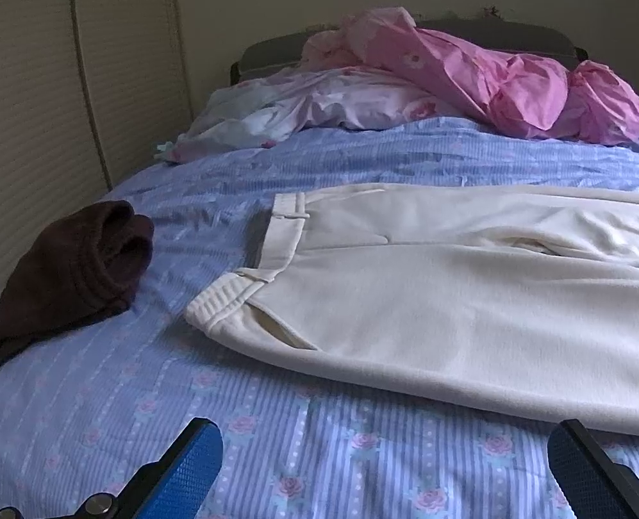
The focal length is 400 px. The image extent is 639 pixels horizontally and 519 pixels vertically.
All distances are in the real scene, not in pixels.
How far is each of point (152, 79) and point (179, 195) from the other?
60.18 inches

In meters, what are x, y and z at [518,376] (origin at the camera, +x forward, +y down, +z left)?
(0.274, 0.092, -0.157)

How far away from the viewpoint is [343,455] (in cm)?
25.7

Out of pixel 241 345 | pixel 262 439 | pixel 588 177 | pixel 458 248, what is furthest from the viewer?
pixel 588 177

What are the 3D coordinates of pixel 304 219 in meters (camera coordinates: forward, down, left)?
(0.532, -0.054, 0.021)

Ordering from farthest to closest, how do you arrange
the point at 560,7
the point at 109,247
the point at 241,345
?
the point at 560,7 > the point at 109,247 > the point at 241,345

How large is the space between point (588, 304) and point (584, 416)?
134 millimetres

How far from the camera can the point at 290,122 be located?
95.1 cm

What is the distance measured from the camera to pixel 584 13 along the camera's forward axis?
4.904 feet

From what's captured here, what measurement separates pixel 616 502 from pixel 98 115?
195.0 centimetres

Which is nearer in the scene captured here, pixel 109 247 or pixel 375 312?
pixel 375 312

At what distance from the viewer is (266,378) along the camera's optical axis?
1.075ft

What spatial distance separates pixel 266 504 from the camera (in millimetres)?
234

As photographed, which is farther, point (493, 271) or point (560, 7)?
point (560, 7)

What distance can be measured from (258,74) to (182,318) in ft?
5.911

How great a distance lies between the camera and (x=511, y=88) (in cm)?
79.7

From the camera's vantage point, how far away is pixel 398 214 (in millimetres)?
511

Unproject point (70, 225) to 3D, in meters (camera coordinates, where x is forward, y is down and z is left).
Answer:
(0.487, -0.060, 0.364)

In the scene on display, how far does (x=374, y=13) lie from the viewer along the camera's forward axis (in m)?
0.922

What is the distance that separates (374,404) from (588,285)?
24.3cm

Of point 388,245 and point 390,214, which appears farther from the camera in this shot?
point 390,214

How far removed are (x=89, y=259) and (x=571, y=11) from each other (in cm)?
239.2

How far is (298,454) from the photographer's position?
26.4 centimetres
